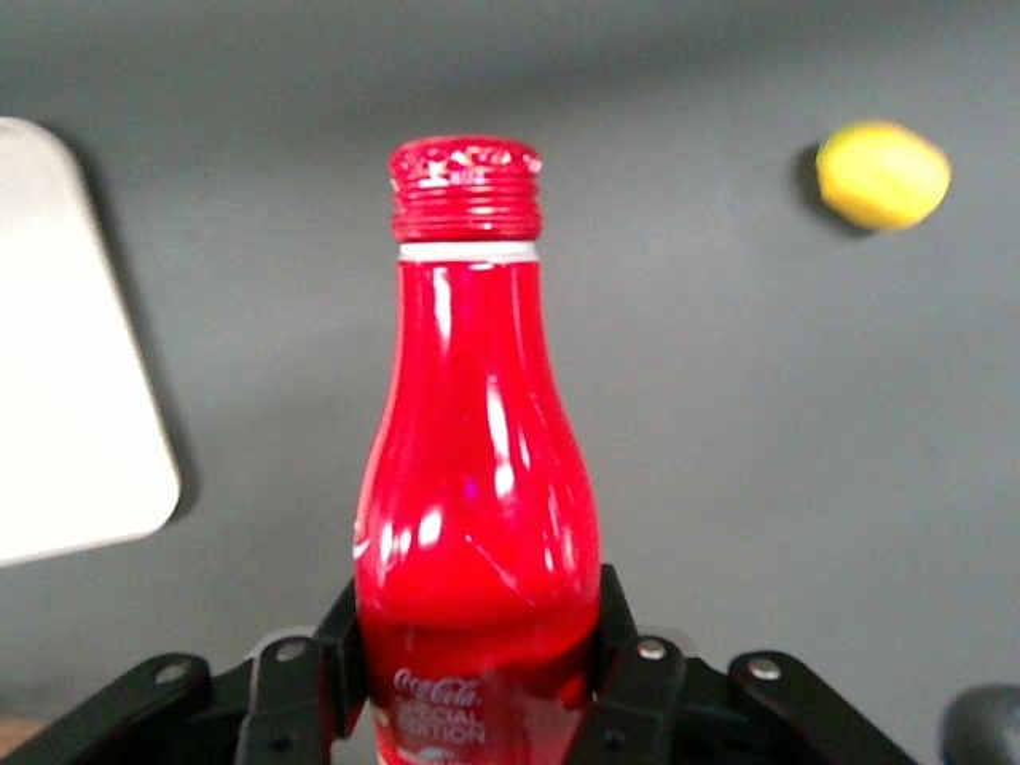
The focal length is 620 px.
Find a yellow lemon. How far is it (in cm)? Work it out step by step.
Position in the image: (883, 174)
Edges: (816, 176), (952, 176)
Span in pixels = 952 - 816 = 136 px
Actual span ~ 8.0 cm
Distance = focal length * actual span / span in pixels = 620 * 8.0 / 136 = 36.5 cm
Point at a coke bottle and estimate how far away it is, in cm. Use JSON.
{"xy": [477, 480], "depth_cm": 12.0}
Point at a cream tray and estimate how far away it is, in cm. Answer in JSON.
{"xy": [64, 381], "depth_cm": 39.7}
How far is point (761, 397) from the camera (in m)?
0.443
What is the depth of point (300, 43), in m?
0.370
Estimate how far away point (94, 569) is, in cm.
43.0
